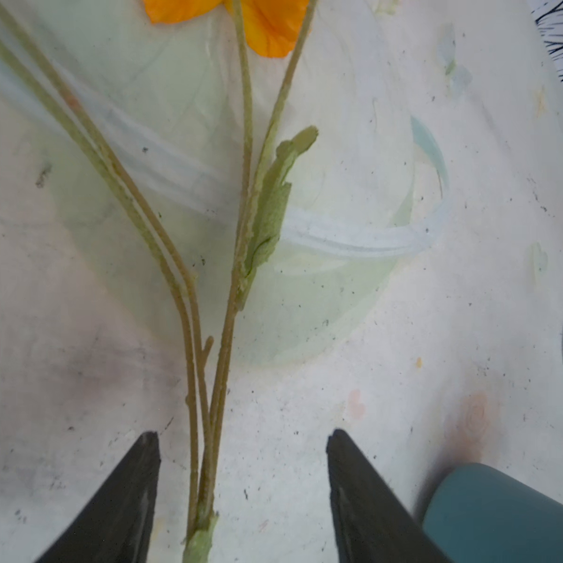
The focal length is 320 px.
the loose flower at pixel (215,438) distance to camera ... 13 centimeters.
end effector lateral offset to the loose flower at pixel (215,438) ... Left by 1 centimeter.
